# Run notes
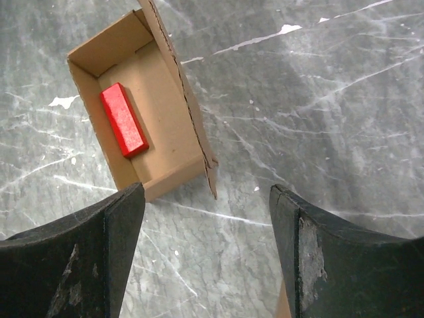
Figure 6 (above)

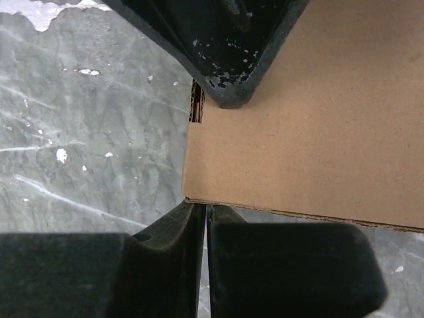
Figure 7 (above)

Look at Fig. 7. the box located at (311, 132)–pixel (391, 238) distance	11.5 cm
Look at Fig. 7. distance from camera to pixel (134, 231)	16.4 cm
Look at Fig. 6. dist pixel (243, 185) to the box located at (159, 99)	14.0 cm
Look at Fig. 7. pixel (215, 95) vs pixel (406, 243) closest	pixel (215, 95)
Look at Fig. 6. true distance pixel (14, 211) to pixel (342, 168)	39.2 cm
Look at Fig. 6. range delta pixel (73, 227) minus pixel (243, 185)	-18.8 cm
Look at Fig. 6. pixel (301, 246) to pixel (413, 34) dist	27.7 cm
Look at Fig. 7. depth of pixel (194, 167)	10.4 cm
